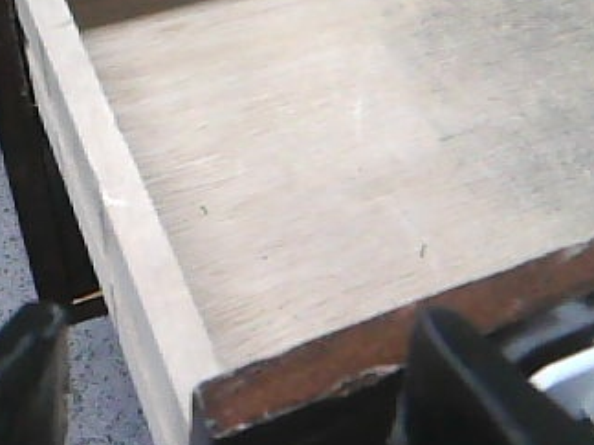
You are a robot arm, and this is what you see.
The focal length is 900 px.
(1) What is the depth gap between the gripper fingertips and the drawer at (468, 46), along the approach direction only?
Solution: 198 mm.
(2) left or right to line up w/ the drawer?
Solution: Right.
